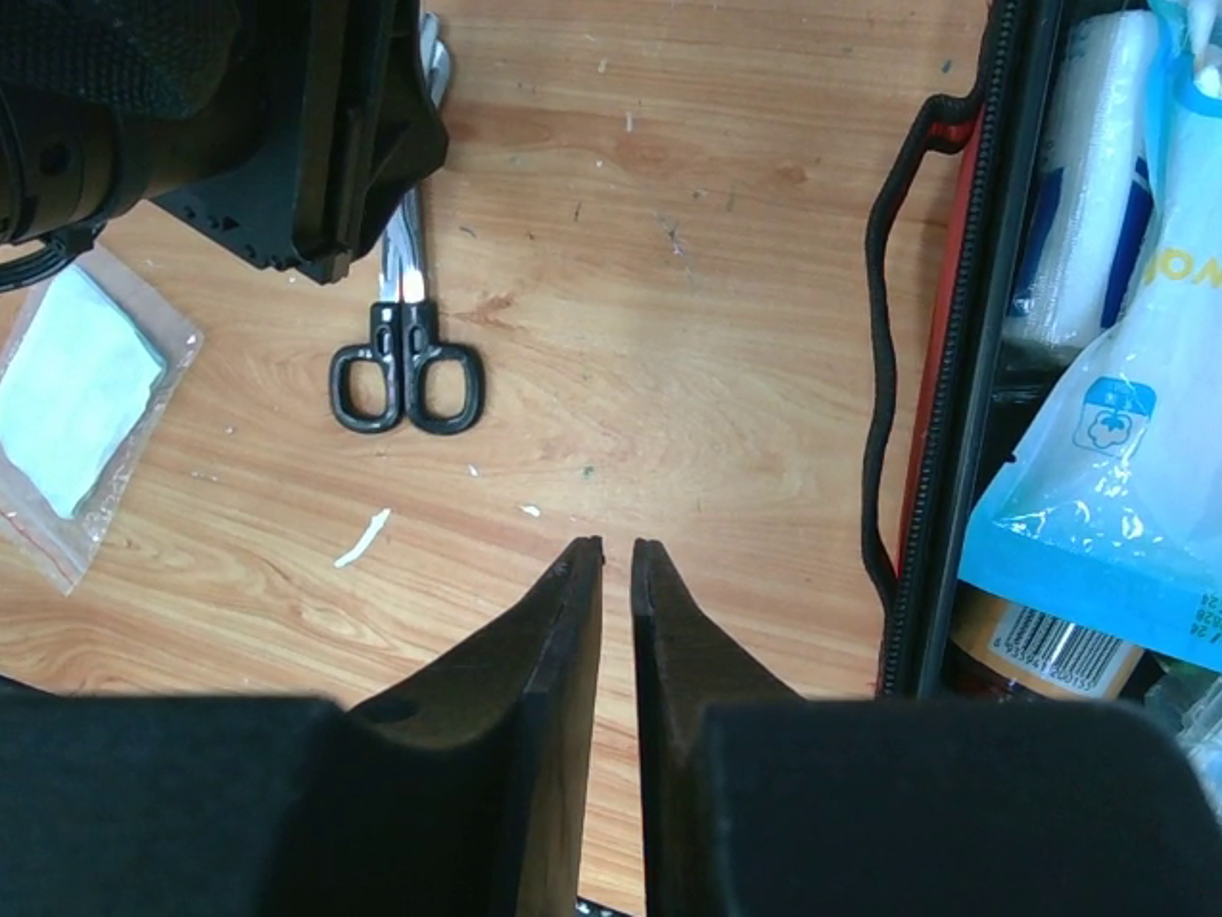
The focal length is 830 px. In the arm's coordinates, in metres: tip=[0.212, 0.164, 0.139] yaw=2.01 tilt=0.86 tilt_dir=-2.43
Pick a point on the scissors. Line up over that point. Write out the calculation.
Scissors: pixel (403, 350)
Spot straight below the gripper: (744, 495)
Offset right in the image ≈ -0.122 m
Offset up in the image ≈ 0.050 m
Image right, in the arm's axes = (cos(yaw), sin(yaw)) = (cos(2.01), sin(2.01)) = (-0.425, 0.905)
Image up, in the arm's axes = (-sin(yaw), cos(yaw)) = (-0.905, -0.425)
Move = offset right × image right + offset up × image up = -0.122 × (-0.425, 0.905) + 0.050 × (-0.905, -0.425) = (0.007, -0.132) m
New position = tip + move = (0.212, 0.164) + (0.007, -0.132) = (0.219, 0.032) m
Length of the move = √(0.007² + (-0.132)²) = 0.132 m
Lined up before the move (within 0.02 m)? 0.132 ≥ 0.02, so no
